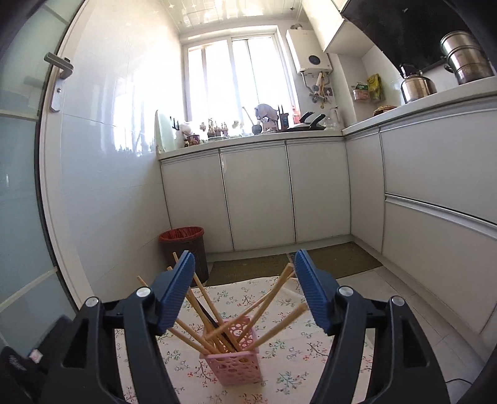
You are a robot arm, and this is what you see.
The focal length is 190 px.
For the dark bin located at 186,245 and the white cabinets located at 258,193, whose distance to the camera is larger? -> The white cabinets.
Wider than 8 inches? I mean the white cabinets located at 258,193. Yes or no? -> Yes.
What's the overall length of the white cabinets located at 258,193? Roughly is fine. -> 62 centimetres.
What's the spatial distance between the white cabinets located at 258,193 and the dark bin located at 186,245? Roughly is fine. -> 52 centimetres.
